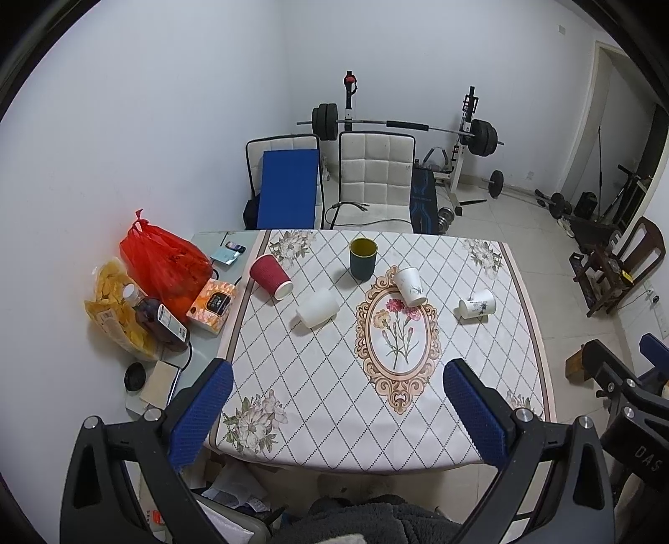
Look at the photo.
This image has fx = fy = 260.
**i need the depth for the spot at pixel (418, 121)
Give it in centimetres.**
Approximately 195.1 centimetres

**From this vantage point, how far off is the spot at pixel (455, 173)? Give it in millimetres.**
Approximately 2067 millimetres

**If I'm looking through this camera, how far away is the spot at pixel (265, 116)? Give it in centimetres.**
Approximately 137.8 centimetres

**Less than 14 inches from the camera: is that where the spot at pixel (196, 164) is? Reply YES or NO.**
NO

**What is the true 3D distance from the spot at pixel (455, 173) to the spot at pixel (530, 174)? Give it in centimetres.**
Approximately 110.3 centimetres

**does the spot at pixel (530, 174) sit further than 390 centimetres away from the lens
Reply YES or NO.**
NO

